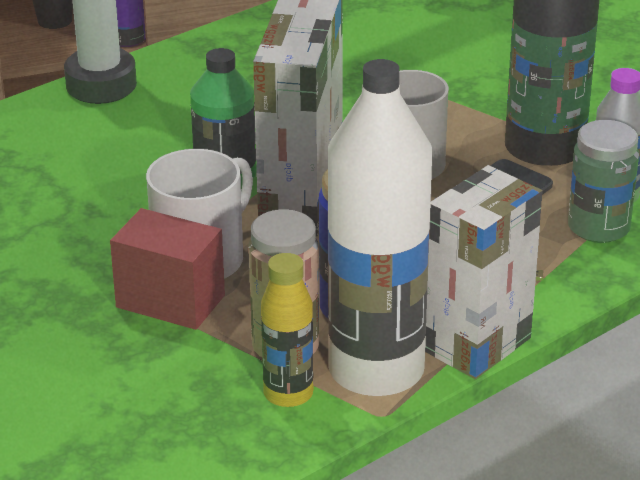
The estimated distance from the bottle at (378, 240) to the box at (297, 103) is 0.26 m.
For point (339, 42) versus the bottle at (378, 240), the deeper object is point (339, 42).
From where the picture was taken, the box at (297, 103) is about 1.73 m away.
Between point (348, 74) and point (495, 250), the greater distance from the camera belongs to point (348, 74).
